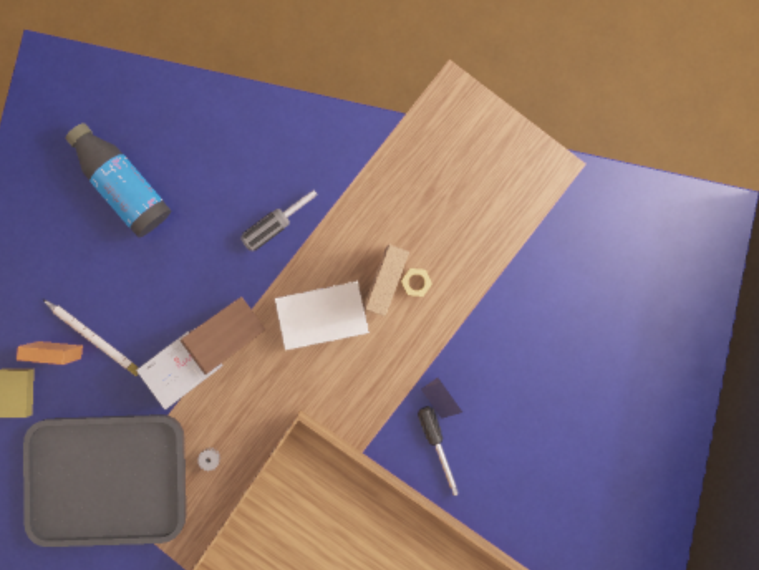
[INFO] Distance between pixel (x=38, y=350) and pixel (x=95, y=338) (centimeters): 7.7
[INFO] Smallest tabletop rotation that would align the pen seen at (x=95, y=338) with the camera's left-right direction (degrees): 37
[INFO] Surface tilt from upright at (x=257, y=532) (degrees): 90
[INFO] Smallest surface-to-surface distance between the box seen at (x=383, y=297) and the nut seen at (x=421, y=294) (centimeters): 0.8
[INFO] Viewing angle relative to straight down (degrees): 2
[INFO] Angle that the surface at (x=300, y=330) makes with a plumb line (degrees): 90
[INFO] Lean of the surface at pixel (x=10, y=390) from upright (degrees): 90
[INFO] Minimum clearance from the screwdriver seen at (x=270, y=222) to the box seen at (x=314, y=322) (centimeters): 6.2
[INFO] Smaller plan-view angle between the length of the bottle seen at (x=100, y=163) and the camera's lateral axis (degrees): 49
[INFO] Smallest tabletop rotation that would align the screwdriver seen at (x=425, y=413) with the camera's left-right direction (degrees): 70
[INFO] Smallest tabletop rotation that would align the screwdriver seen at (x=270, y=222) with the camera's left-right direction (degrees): 37
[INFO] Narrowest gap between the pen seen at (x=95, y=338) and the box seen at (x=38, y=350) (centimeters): 1.1
